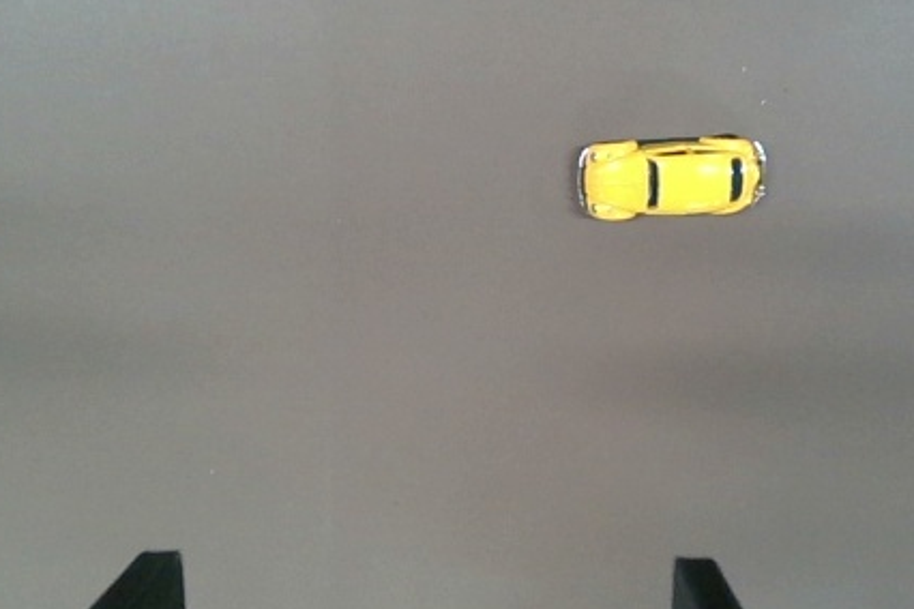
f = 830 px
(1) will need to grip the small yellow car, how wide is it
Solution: 45 millimetres
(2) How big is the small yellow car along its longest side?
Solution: 110 millimetres
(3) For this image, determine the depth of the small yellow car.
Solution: 487 millimetres
